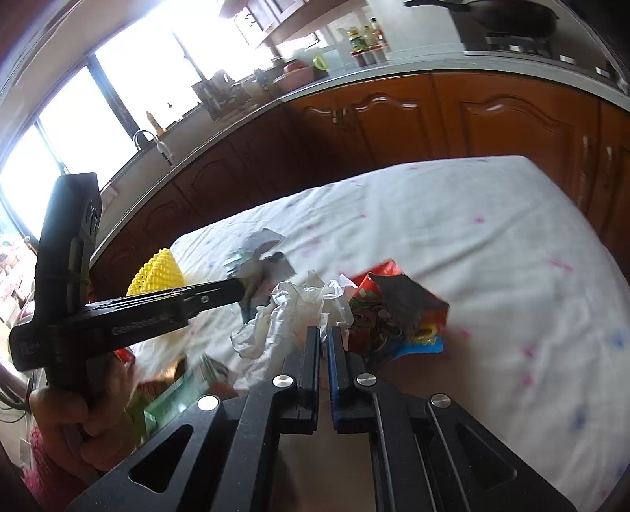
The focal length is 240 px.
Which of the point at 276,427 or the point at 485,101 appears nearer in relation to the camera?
the point at 276,427

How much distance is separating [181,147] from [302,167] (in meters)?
0.810

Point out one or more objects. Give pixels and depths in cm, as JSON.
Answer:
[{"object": "crumpled white tissue", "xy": [291, 310], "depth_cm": 12.9}, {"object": "red snack wrapper", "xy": [393, 310], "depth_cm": 12.5}]

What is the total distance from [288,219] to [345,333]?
207 millimetres

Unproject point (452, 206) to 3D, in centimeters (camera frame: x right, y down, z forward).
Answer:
(12.1, -5.8, 19.1)

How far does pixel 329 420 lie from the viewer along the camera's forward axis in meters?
0.128

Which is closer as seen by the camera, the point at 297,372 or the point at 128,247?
the point at 297,372

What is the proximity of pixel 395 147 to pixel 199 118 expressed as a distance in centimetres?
125.4

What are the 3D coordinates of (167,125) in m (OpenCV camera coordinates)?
(-1.047, -0.999, 1.195)

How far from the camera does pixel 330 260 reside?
0.219m

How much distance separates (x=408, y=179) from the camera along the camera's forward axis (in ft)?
0.798

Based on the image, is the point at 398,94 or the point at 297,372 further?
the point at 398,94

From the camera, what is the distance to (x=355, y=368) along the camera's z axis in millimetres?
86

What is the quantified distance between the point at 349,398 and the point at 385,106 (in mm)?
842

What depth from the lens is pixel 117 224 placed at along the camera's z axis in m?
0.939

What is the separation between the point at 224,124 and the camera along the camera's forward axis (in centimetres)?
126.2

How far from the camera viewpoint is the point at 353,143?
3.026 feet

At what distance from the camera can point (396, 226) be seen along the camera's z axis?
0.210 metres
